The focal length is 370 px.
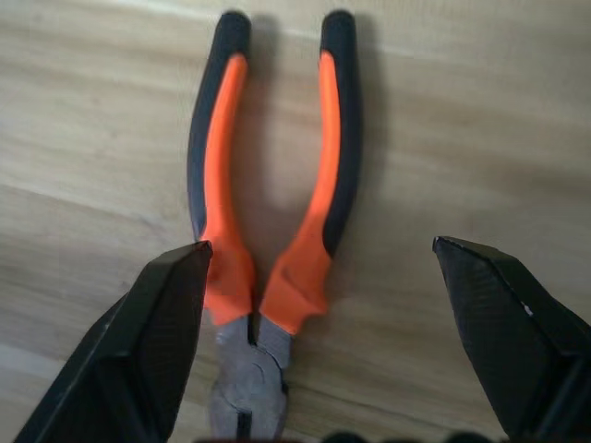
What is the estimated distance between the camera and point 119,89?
13.6 cm

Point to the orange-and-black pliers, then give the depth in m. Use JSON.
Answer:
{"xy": [301, 262], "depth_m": 0.110}

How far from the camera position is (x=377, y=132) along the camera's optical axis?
0.418 feet

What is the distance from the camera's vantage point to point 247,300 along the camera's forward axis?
0.109 meters

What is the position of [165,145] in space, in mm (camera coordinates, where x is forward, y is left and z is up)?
(133, 46, 28)

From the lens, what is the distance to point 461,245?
0.299 feet

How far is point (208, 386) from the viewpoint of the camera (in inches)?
4.76

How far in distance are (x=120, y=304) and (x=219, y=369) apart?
51 mm

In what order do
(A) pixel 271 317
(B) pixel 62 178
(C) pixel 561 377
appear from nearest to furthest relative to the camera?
(C) pixel 561 377
(A) pixel 271 317
(B) pixel 62 178

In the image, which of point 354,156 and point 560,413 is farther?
point 354,156

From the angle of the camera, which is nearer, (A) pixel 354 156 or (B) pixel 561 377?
(B) pixel 561 377

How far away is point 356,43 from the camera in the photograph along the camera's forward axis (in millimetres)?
120

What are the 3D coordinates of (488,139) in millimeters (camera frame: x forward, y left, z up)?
(124, -68, 29)

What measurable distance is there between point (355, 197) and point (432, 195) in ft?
0.097

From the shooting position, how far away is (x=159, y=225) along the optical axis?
131 mm

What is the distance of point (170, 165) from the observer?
0.434 feet

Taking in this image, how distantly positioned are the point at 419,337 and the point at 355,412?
33mm

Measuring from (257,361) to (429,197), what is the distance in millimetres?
78
